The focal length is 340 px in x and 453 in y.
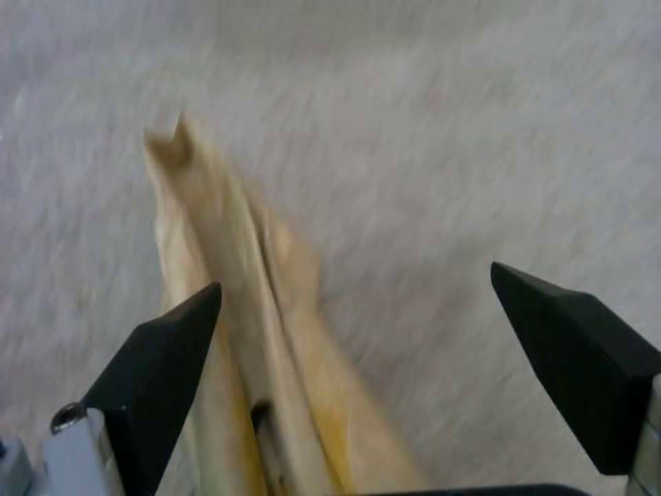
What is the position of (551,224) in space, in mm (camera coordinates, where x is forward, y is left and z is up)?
(178, -116, 8)

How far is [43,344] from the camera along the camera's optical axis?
0.148 m

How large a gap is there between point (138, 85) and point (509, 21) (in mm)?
256

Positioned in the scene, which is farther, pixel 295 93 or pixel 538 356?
pixel 295 93

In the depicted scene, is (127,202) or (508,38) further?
(508,38)

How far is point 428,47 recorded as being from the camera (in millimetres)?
231

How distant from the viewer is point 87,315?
15.3 cm

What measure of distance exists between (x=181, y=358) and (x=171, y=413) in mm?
11

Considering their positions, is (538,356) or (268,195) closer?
(538,356)

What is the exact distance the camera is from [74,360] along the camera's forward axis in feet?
0.477

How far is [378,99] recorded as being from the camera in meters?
0.211

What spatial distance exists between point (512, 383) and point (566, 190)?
0.095m

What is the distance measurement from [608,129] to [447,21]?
115mm

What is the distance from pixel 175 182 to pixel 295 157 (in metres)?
0.065

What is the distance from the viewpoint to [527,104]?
0.212 meters

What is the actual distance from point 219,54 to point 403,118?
124 mm

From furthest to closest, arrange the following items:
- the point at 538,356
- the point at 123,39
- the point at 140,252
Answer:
the point at 123,39 → the point at 140,252 → the point at 538,356

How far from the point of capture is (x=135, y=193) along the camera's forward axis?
0.589ft

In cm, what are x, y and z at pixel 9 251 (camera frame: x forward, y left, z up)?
(16.5, 15.7, -0.3)

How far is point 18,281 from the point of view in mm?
159

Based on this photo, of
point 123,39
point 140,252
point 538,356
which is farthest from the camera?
point 123,39

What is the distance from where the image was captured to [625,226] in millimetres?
178

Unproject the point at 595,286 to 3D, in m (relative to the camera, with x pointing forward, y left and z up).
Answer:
(0.164, -0.129, -0.016)
